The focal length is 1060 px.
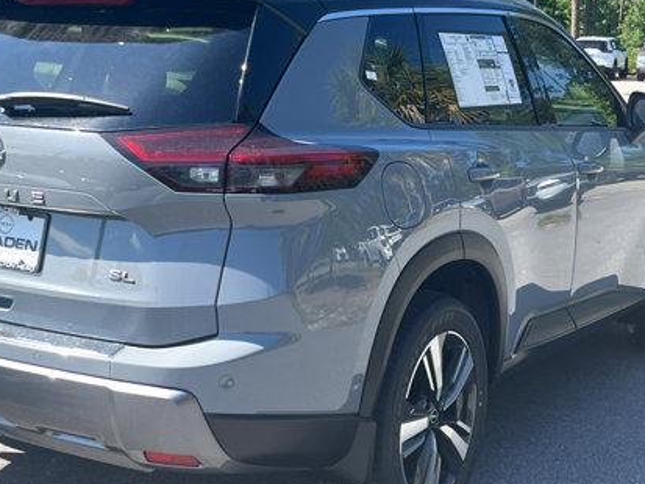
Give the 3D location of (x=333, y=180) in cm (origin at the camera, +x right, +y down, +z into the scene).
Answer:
(3, -18, 313)

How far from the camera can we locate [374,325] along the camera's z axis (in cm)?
329

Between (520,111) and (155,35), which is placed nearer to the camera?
(155,35)

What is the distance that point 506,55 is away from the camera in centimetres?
444

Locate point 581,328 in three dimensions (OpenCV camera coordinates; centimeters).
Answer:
(116, 39, 487)

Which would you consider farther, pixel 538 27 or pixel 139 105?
pixel 538 27

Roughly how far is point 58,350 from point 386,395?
1.05m

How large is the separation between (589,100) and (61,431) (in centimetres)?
304

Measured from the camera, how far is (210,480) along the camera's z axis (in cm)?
412

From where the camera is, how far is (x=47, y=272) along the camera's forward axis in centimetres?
315

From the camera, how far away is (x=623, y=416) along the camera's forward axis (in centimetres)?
504

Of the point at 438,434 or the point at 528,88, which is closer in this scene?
the point at 438,434

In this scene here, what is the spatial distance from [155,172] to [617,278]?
2.92 metres

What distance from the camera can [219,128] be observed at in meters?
3.03

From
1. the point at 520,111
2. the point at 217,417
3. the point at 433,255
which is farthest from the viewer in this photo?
the point at 520,111

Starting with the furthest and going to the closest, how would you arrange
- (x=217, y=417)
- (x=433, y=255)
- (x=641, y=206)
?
(x=641, y=206) → (x=433, y=255) → (x=217, y=417)

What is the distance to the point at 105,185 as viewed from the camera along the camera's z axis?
119 inches

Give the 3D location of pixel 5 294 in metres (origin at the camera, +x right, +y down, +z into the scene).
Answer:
(-0.98, 0.16, 3.23)

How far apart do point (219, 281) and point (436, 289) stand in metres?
1.09

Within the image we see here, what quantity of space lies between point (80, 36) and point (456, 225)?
142cm

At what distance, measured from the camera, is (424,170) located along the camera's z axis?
11.6 feet

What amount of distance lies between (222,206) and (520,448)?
2170 millimetres

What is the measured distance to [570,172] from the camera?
14.9 feet
